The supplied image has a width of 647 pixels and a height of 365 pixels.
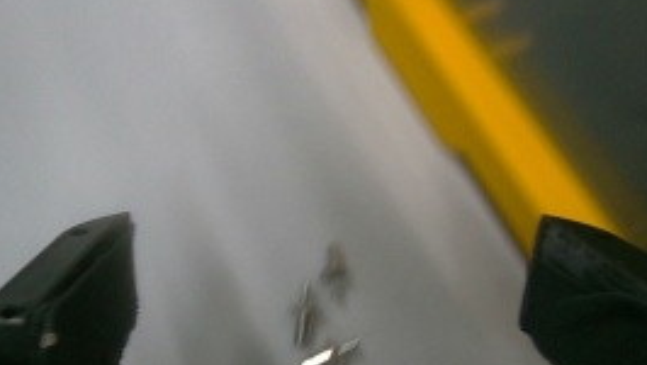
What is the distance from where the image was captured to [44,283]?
2.65 inches

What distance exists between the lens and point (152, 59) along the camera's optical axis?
17.6 cm

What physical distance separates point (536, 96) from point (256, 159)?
0.082m

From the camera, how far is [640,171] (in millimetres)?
128

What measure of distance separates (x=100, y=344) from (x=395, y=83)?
0.449 ft

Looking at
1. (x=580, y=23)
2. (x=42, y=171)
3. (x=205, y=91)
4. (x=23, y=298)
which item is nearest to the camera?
(x=23, y=298)

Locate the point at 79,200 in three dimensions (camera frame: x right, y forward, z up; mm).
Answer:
(-73, 151, -5)

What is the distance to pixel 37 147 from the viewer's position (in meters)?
0.156

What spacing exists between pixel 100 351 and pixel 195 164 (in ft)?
0.301

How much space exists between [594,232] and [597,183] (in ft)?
0.201

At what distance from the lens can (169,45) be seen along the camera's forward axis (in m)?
0.180

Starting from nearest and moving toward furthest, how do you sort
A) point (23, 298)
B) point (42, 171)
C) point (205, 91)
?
point (23, 298), point (42, 171), point (205, 91)

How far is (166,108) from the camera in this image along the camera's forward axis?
6.64 inches

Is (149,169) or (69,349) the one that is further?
(149,169)

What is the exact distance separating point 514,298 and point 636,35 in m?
0.077

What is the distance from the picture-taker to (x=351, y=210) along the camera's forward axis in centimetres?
16.3

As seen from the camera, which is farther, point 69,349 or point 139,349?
point 139,349

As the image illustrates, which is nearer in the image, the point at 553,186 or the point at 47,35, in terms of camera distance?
the point at 553,186

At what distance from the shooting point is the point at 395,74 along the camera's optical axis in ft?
0.606

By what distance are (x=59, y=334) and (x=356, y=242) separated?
0.105m

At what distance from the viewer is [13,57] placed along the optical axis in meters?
0.168

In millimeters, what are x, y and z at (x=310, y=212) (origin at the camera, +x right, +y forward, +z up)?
(-4, 161, -9)

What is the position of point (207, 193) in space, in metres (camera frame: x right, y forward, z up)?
(-0.035, 0.158, -0.003)
